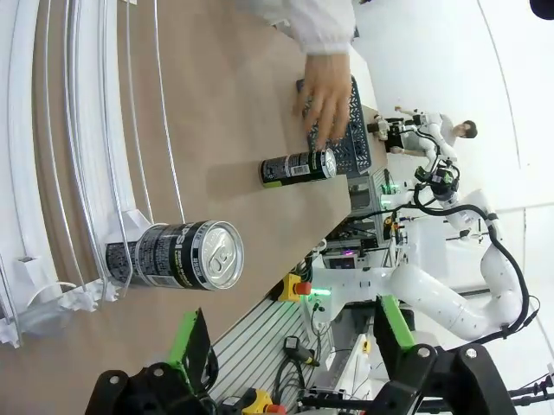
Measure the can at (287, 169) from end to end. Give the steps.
Actual span ≈ 14.4 cm
Edges: (261, 174), (335, 162)
Apparent span = √((335 - 261)² + (174 - 162)²) = 75 px
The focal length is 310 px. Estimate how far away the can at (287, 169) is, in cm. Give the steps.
Distance from the camera = focal length × actual span / apparent span = 310 × 14.4 / 75 = 59.5 cm
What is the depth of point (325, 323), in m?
1.09
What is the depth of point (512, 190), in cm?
360.9
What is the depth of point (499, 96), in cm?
346.6
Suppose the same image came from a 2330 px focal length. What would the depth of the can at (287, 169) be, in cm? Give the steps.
Distance from the camera = focal length × actual span / apparent span = 2330 × 14.4 / 75 = 447.4 cm
